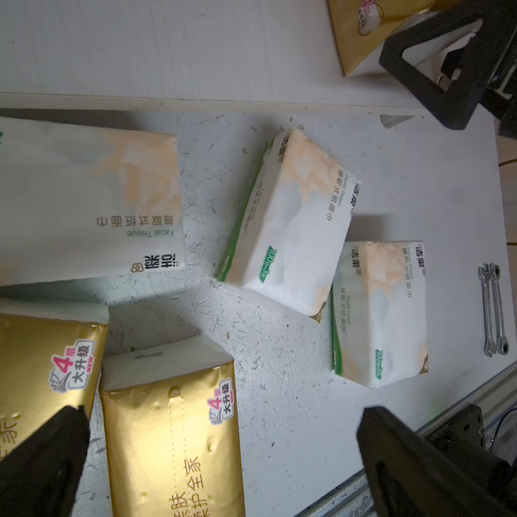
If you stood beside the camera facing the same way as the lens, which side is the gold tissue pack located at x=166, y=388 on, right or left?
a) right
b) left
b) left
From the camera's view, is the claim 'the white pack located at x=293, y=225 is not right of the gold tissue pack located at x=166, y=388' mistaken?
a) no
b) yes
b) yes
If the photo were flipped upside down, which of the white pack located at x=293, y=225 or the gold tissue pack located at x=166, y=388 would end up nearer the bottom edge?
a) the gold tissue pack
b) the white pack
b) the white pack
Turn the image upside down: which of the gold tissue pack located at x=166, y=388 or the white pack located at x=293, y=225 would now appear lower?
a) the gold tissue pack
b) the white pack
b) the white pack
